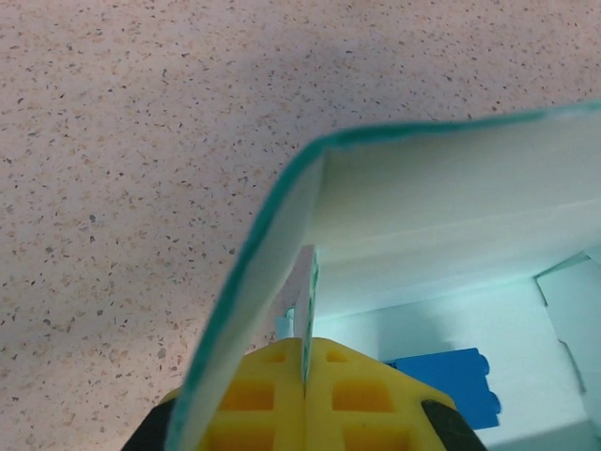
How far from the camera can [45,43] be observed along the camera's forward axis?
0.764ft

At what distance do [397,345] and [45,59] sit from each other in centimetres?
27.4

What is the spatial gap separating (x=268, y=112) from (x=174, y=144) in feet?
0.200

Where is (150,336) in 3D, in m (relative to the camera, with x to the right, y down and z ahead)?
(-0.077, 0.057, 0.187)

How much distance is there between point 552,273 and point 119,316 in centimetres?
23.3

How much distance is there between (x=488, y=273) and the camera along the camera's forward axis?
0.182 m

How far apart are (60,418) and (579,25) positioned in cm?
42.2

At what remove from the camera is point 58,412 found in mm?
173

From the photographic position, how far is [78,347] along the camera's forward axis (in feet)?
0.598

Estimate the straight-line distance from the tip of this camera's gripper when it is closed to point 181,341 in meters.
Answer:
0.116

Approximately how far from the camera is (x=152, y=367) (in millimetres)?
182

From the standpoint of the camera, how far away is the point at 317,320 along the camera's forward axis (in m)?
0.193

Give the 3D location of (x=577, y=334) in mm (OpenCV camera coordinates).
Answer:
(145, 57, 189)

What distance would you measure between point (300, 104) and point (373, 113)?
0.157 feet

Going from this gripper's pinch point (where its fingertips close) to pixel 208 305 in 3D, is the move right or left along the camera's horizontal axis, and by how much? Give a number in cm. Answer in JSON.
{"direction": "left", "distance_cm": 5.0}

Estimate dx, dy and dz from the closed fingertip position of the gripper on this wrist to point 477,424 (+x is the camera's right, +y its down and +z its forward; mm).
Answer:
(73, 50, 59)

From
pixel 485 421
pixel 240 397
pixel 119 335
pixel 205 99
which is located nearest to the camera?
pixel 240 397

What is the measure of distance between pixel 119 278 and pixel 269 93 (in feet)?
0.468

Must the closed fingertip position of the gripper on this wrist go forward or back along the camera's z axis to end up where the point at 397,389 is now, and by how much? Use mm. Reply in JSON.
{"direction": "back", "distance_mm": 27}

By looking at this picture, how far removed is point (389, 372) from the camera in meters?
0.072

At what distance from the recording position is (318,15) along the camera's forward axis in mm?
258

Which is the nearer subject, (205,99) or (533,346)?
(533,346)

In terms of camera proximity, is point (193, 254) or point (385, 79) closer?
point (193, 254)

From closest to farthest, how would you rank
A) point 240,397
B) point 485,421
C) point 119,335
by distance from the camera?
1. point 240,397
2. point 485,421
3. point 119,335

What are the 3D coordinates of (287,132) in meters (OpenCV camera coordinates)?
(-0.008, -0.058, 0.228)

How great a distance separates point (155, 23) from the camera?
0.245 meters
